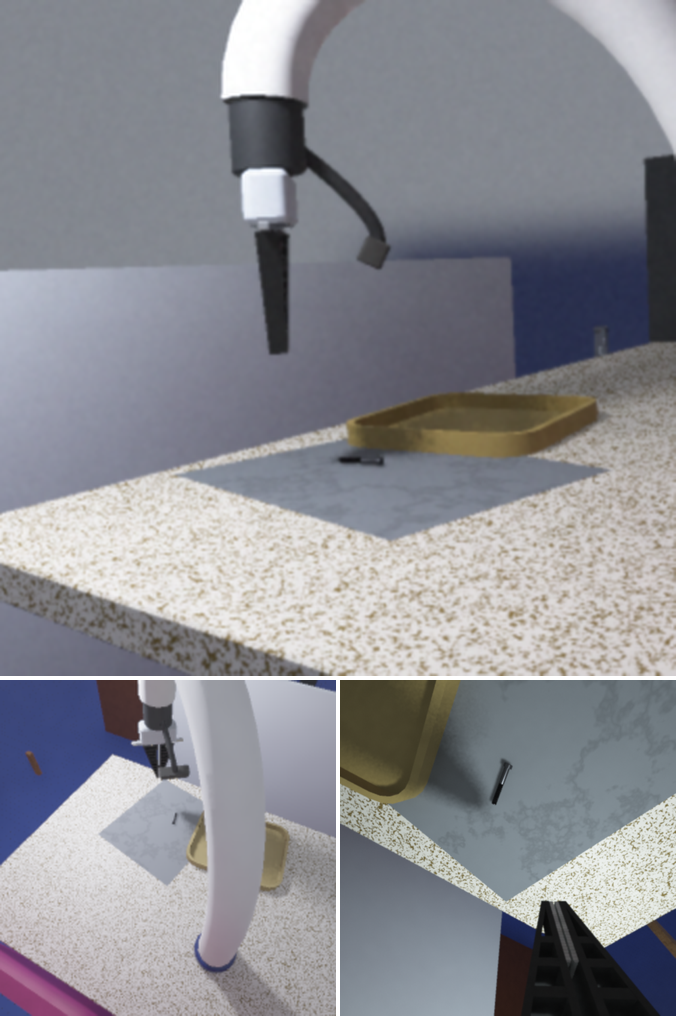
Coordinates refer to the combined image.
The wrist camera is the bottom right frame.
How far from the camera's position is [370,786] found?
163 mm

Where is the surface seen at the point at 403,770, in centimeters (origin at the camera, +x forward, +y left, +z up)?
(16.2, 11.0, 8.1)

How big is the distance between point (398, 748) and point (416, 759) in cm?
3.3

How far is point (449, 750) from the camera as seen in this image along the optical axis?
0.509 ft

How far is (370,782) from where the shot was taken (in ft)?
0.55

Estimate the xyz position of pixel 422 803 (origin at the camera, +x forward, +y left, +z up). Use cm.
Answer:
(18.0, 10.0, 5.2)

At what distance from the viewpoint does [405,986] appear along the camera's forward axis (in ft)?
1.23

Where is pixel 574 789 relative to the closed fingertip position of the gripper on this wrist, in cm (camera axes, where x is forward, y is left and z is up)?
(7.0, -4.5, 10.3)

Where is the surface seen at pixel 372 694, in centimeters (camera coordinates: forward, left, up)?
(13.5, 11.8, 13.4)

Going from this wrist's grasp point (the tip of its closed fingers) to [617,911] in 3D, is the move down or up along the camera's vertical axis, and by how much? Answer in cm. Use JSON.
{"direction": "down", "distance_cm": 6.4}

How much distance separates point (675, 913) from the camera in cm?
141.7

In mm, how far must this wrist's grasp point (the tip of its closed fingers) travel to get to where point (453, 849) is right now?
153

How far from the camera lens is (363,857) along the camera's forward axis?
53.8 centimetres

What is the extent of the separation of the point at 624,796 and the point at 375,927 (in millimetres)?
615

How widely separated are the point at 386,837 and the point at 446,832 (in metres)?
0.08

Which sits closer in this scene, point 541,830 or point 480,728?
point 480,728

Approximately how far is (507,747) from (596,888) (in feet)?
0.72

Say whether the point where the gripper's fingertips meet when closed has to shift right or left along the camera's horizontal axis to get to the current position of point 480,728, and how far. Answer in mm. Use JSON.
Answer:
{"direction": "left", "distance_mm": 54}

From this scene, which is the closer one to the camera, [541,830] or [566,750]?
[566,750]

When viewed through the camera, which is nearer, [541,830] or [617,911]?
[541,830]

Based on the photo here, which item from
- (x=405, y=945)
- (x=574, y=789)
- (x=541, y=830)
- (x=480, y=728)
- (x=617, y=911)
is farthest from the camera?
(x=405, y=945)

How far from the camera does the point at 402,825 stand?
0.19 metres

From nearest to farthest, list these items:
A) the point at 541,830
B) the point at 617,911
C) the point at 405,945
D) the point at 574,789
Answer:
the point at 574,789
the point at 541,830
the point at 617,911
the point at 405,945

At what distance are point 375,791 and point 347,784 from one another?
0.02m

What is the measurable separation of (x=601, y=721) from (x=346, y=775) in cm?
25.3

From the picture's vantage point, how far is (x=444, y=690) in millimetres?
119

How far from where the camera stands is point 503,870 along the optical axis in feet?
0.72
